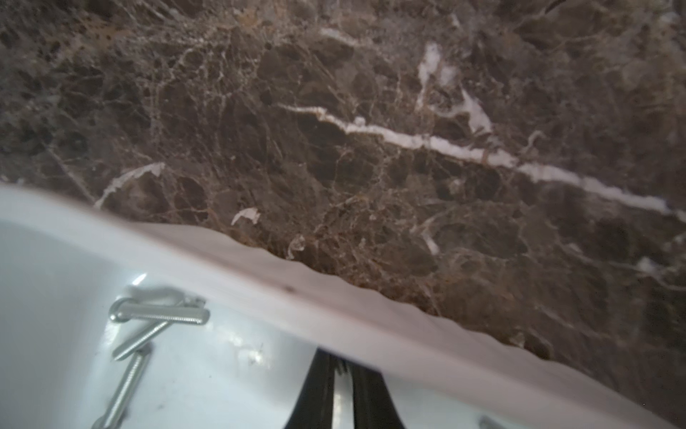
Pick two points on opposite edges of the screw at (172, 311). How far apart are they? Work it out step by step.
True size ~ 4.0 cm
Edges: (109, 309), (209, 313)
Apparent size = sqrt((209 - 109)**2 + (313 - 309)**2) = 100 px
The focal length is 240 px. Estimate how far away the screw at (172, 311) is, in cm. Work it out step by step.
Depth = focal length * true size / apparent size = 240 * 4.0 / 100 = 9.6 cm
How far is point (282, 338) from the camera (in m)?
0.102
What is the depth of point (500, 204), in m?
0.105
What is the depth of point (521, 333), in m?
0.105
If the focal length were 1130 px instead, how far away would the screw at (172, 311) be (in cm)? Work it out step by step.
Depth = focal length * true size / apparent size = 1130 * 4.0 / 100 = 45.2 cm
